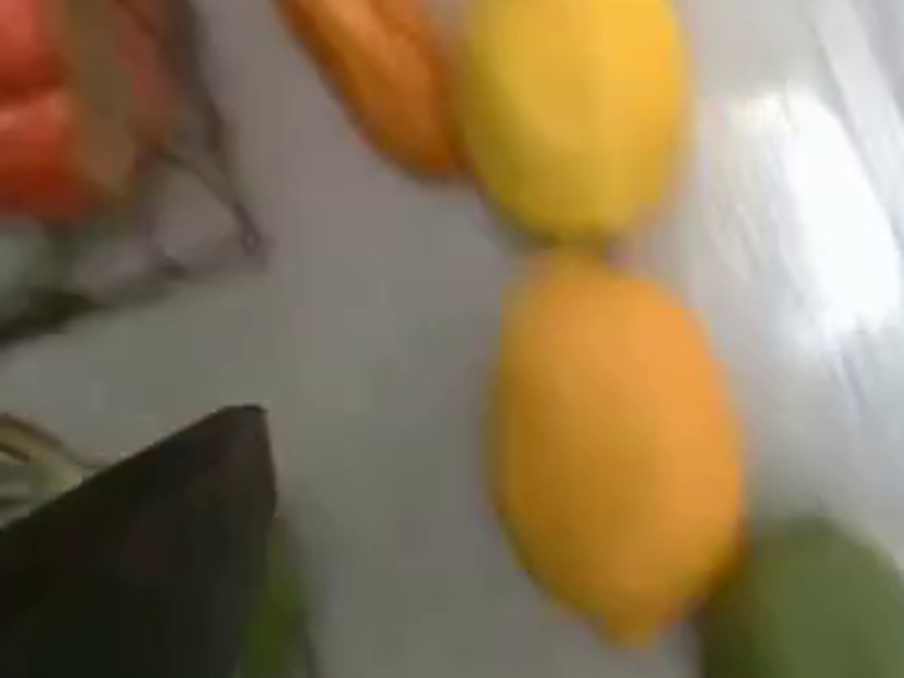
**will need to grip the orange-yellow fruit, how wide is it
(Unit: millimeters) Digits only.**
52

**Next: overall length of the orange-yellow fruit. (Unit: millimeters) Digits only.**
74

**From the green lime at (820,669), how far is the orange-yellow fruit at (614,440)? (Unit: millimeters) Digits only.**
61

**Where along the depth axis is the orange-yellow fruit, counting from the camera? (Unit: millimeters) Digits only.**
206

